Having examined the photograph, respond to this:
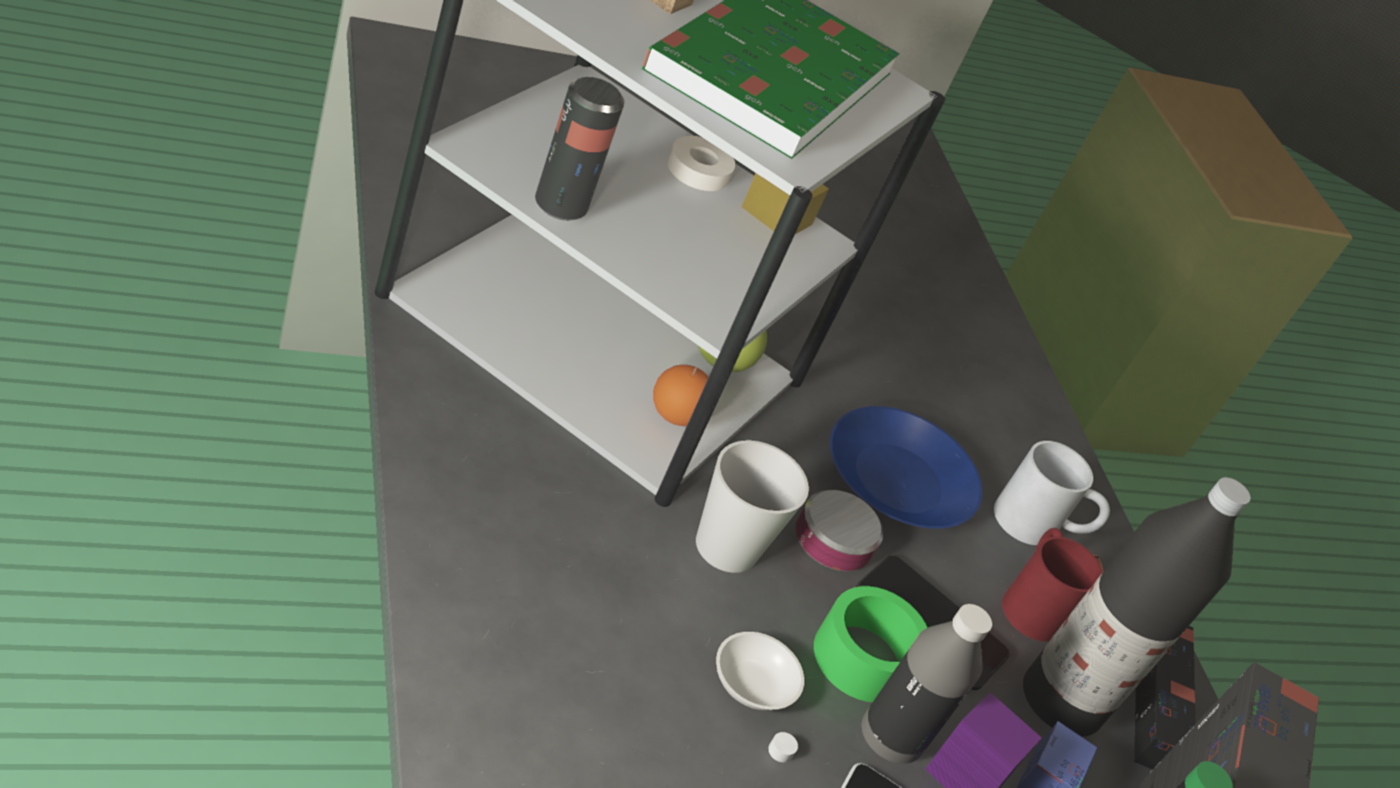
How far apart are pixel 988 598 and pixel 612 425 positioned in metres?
0.427

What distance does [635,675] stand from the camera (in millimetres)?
1339

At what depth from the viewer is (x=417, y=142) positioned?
4.773ft

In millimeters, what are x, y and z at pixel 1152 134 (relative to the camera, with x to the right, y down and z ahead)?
(798, -458, 2660)

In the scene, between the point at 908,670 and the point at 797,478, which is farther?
the point at 797,478

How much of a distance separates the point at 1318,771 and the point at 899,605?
131.1 cm

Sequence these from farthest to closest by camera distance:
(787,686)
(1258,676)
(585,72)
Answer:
(585,72)
(787,686)
(1258,676)

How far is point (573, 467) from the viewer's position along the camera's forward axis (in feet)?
4.917

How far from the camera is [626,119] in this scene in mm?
1609

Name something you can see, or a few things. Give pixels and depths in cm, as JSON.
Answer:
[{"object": "block", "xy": [983, 748], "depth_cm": 131.3}]

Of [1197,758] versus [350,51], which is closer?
[1197,758]

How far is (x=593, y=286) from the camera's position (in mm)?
1699

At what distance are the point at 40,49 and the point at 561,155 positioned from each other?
1690mm

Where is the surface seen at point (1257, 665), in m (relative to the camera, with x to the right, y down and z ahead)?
(0.480, 0.234, 1.298)

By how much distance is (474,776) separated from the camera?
1215mm

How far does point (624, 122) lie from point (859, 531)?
0.498m

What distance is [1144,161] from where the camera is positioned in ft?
8.775

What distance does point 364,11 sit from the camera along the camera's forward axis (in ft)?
6.404
